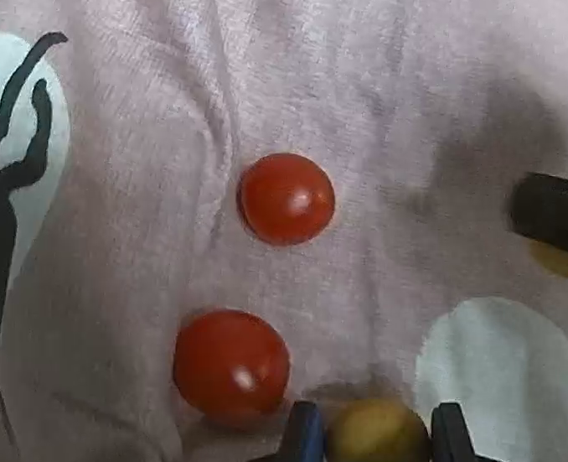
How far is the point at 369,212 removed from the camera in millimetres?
175

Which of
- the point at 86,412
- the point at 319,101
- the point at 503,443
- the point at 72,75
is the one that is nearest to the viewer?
the point at 86,412

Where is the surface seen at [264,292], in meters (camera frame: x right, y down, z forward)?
(-0.006, 0.018, 0.154)

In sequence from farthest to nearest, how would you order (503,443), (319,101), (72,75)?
1. (319,101)
2. (503,443)
3. (72,75)

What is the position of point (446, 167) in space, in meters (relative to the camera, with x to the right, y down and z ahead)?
(0.058, -0.024, 0.179)

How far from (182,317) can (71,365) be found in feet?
0.126

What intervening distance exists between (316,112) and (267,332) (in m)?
0.079

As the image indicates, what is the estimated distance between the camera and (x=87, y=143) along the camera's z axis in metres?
0.112

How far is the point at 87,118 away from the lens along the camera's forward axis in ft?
0.377

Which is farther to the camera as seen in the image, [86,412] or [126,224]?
[126,224]

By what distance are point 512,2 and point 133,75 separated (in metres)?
0.158

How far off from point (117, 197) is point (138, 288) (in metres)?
0.022

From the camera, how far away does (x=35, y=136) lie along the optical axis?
100 mm

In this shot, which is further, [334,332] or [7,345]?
[334,332]

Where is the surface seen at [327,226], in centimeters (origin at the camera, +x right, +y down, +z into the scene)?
(1.3, -0.1, 16.0)

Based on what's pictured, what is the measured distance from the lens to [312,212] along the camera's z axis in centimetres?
15.4

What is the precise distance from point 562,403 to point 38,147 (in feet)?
0.560

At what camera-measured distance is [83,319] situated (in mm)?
95

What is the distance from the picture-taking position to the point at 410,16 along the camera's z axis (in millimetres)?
173

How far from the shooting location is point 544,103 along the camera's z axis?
0.185 metres

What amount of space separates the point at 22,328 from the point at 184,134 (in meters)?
0.069

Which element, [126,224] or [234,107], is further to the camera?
[234,107]

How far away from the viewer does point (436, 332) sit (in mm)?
157
